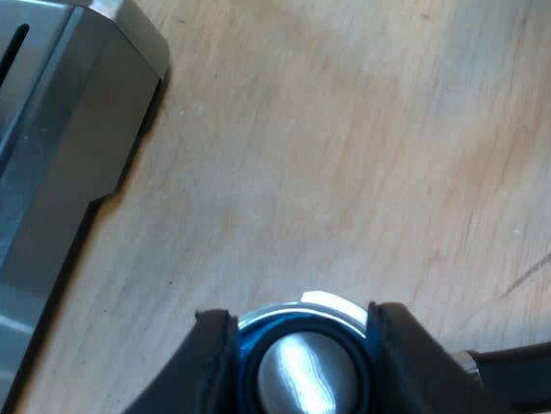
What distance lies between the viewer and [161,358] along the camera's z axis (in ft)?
0.744

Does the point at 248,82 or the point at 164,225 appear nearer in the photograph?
the point at 164,225

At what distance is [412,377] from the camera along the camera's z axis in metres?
0.086

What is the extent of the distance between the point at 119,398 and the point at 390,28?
7.88 inches

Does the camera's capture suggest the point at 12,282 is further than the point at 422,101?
No

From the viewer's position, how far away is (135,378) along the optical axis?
225 mm

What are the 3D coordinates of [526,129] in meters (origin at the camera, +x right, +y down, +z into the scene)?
(0.106, -0.033, 0.248)

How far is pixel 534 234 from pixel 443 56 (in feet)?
0.299

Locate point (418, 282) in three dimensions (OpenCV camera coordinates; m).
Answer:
(0.056, 0.030, 0.228)

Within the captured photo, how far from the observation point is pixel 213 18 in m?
0.289

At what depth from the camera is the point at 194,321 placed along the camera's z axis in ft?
0.759

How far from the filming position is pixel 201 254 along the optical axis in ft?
0.794

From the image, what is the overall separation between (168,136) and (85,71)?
5.5 cm

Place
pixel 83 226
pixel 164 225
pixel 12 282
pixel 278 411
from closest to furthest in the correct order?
pixel 278 411 → pixel 12 282 → pixel 83 226 → pixel 164 225

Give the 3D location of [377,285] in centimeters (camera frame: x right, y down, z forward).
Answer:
(4.0, 3.1, 22.9)

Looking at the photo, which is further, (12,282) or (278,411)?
(12,282)

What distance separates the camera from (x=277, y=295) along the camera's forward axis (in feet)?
0.760

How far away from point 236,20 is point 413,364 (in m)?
0.233

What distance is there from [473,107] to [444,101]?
0.012m

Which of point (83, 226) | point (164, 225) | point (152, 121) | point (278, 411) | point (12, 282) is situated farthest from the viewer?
point (152, 121)

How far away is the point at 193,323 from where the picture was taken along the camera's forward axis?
231mm

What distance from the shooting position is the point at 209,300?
23.4 cm

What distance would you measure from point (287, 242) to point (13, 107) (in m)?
0.113
